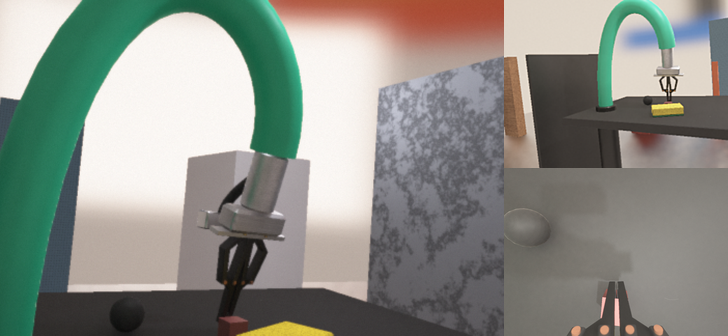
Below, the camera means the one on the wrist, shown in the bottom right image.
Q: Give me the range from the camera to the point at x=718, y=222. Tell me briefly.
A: 5 inches.
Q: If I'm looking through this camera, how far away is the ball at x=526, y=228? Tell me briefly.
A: Somewhere near 4 inches.
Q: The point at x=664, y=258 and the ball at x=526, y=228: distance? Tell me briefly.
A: Roughly 6 inches in a straight line.
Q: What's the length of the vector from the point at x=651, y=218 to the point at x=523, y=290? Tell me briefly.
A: Roughly 8 inches in a straight line.
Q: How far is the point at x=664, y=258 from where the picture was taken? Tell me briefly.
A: 5 inches or so.
